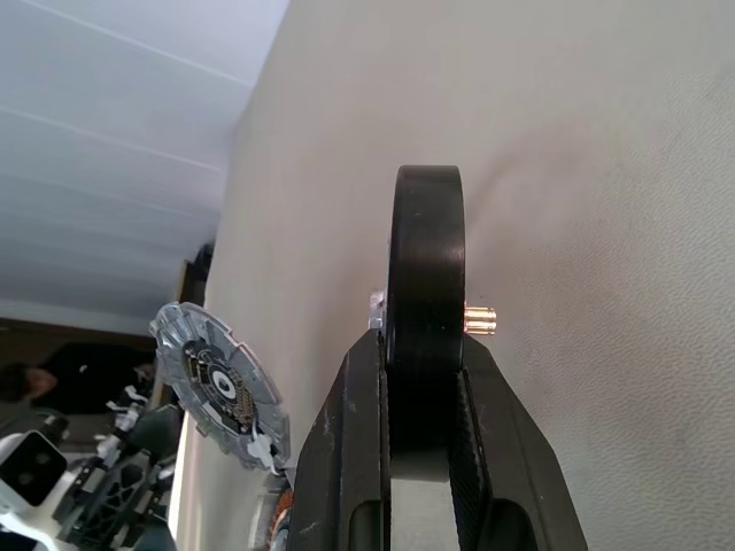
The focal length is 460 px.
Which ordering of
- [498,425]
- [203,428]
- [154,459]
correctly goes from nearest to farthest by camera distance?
1. [498,425]
2. [203,428]
3. [154,459]

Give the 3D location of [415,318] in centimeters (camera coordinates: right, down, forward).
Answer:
(0.9, 0.8, 7.6)

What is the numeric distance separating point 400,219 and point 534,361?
6.4 centimetres

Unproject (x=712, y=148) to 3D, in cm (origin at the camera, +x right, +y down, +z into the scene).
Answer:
(7.6, -2.7, 9.6)

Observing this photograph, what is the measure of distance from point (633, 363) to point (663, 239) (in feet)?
0.094

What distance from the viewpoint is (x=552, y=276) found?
0.123 m

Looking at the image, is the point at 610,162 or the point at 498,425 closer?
the point at 498,425

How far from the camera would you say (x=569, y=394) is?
110 mm

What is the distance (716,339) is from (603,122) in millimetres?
65

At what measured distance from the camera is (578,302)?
11.4cm

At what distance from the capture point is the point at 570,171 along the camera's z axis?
128mm

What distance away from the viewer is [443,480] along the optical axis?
8.4 cm

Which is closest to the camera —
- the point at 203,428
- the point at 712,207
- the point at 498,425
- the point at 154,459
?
the point at 498,425

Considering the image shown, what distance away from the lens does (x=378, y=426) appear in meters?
0.067

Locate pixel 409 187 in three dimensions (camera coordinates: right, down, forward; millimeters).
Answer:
(9, -17, 88)

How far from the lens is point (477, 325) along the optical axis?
9.7 centimetres

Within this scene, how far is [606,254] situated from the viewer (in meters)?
0.111

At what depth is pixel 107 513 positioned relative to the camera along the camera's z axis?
283mm

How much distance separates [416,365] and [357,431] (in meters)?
0.016

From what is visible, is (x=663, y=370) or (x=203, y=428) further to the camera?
(x=203, y=428)

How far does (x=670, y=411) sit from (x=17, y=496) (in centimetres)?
36.6

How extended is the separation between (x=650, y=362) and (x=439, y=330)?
5.4 cm
